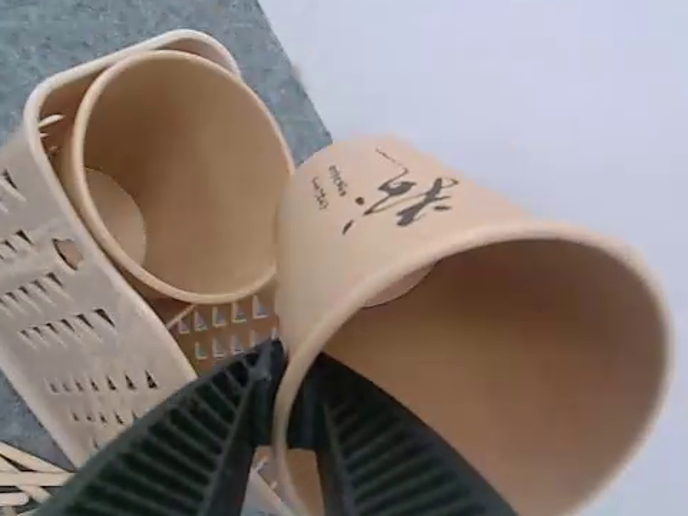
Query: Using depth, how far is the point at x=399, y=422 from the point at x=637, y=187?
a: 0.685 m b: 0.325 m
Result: b
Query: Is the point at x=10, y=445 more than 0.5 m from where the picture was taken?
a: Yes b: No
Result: b
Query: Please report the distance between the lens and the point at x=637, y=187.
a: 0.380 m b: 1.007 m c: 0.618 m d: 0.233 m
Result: a
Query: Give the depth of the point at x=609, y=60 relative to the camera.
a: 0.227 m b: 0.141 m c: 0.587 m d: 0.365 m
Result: d
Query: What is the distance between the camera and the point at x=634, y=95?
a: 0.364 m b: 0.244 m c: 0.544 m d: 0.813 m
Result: a
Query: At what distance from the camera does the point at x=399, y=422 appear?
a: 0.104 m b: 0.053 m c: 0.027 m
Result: a
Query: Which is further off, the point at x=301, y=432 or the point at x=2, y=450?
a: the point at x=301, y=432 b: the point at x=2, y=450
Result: b
